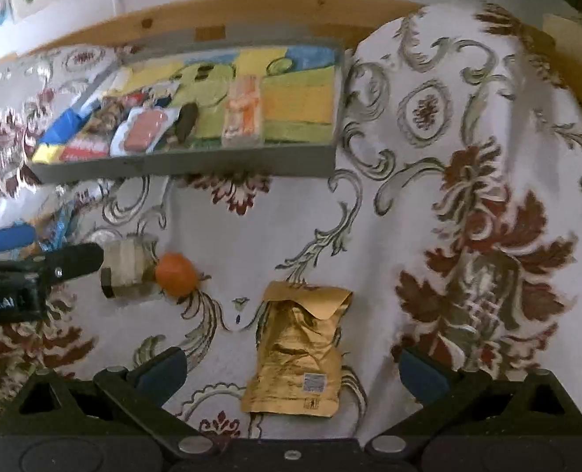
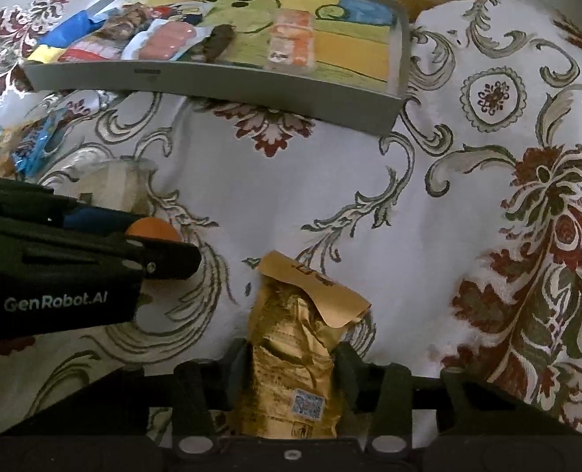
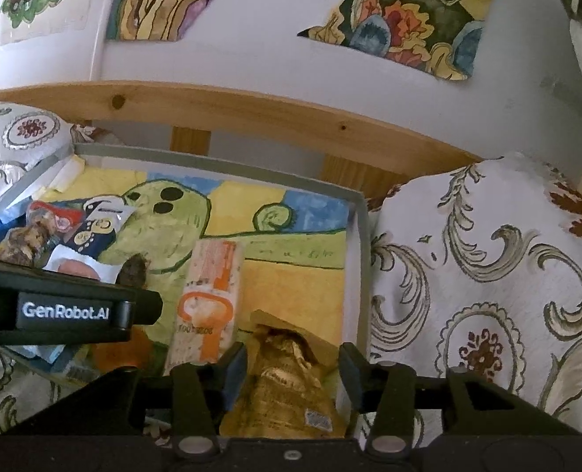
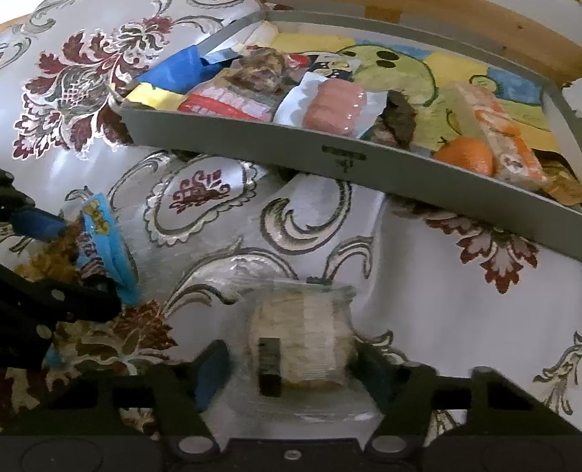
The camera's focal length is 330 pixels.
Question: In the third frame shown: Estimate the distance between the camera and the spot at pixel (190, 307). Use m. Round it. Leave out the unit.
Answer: 0.18

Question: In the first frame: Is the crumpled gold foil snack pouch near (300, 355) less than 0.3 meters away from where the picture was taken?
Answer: Yes

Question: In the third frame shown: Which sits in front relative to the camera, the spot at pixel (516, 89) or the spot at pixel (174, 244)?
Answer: spot at pixel (174, 244)

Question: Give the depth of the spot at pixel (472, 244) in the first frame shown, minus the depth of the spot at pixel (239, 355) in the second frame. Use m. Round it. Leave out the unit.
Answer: 0.05

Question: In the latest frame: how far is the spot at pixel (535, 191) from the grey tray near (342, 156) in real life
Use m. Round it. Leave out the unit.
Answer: 0.11

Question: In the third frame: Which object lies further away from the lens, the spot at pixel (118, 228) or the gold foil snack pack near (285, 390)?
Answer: spot at pixel (118, 228)

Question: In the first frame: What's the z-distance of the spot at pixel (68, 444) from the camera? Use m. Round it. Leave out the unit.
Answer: 0.04

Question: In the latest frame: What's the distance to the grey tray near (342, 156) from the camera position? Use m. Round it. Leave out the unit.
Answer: 0.18

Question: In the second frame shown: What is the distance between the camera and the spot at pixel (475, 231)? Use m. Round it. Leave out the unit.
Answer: 0.17

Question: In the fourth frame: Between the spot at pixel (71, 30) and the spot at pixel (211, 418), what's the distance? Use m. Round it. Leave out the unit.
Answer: 0.39

